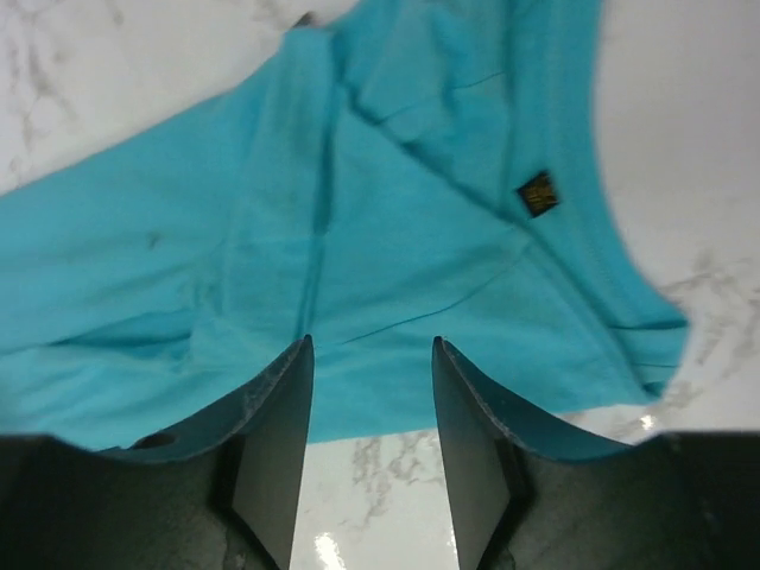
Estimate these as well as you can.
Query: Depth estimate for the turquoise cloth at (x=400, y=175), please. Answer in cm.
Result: 22.6 cm
